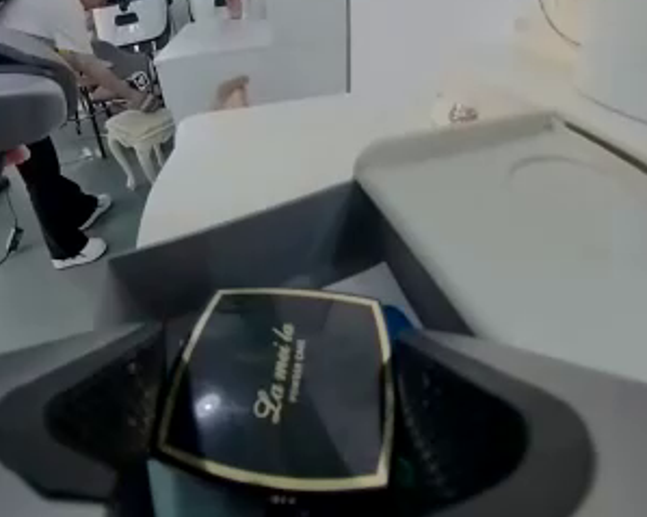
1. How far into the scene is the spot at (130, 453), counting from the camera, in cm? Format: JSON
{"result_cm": 7.3}
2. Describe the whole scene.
A gripper holds a black case with gold trim and gold lettering over an open dark grey box on a white table. A pale tray-like surface is to the right of the box. In the background, a person in dark trousers and white shoes is near some chairs and other white furniture.
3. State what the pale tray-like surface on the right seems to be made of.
It seems to be made of smooth plastic.
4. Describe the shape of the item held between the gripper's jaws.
Roughly square with gently curved sides
